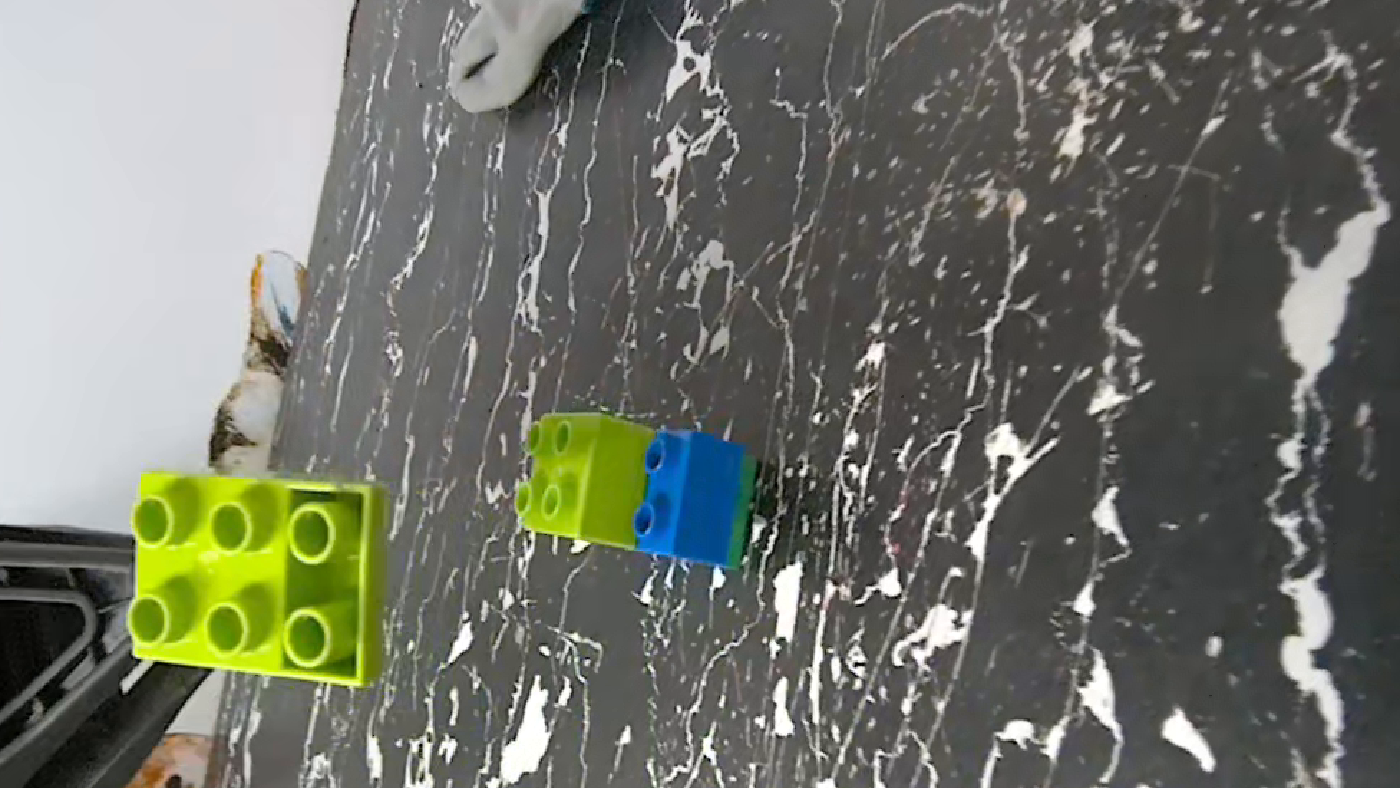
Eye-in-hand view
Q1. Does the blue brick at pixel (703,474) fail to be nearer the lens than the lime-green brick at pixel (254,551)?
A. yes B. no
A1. A.

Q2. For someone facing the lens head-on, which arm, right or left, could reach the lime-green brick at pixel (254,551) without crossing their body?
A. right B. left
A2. A.

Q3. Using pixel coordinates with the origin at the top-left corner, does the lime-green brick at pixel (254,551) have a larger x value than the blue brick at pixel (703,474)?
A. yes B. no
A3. B.

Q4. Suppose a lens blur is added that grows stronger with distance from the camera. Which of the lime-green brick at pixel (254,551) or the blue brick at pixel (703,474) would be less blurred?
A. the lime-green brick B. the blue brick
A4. A.

